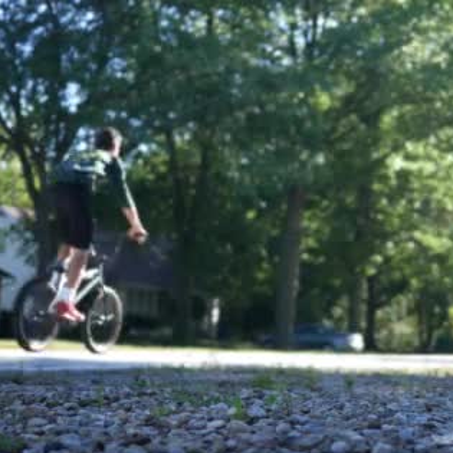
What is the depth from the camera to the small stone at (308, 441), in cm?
541.6
